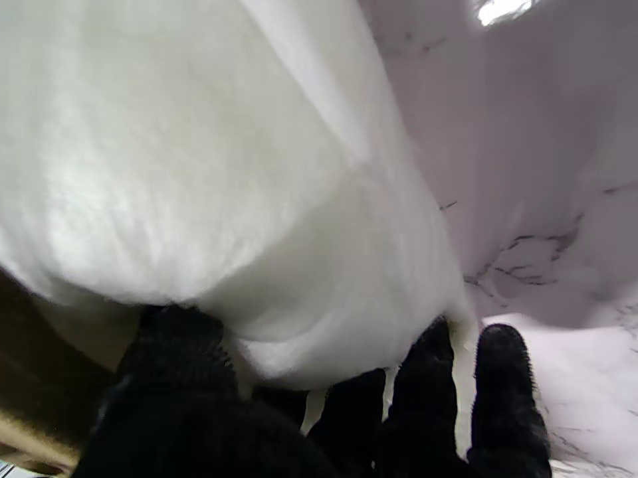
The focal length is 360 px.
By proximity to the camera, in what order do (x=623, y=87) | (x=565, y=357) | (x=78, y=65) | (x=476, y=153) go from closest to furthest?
(x=78, y=65), (x=623, y=87), (x=476, y=153), (x=565, y=357)

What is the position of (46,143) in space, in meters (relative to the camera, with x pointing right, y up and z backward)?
(-0.050, 0.018, -0.069)

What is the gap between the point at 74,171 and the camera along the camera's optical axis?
0.07m

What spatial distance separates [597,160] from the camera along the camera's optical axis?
0.328 feet

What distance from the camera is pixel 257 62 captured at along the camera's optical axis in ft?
0.24

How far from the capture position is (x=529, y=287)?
0.14 metres

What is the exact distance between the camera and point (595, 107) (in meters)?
0.09

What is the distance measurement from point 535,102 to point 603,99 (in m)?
0.02

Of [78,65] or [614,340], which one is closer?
[78,65]

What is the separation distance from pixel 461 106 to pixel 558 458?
20.0 centimetres

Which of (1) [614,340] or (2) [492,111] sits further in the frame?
(1) [614,340]

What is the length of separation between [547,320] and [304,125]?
0.413 feet

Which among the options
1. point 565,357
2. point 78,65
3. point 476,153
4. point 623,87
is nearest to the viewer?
point 78,65

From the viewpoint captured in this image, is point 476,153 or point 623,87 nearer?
point 623,87

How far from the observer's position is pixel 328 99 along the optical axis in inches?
3.06

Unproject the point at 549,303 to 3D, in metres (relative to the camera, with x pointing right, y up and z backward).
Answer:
(0.088, -0.025, -0.134)

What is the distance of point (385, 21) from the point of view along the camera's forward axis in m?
0.11

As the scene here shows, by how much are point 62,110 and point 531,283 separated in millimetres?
148

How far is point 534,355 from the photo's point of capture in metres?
0.15

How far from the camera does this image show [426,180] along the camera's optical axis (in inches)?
5.10

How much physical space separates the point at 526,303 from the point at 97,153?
0.486ft

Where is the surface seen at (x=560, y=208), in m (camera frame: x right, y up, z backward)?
(0.077, 0.010, -0.112)

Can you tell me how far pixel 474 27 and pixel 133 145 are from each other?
0.09 m
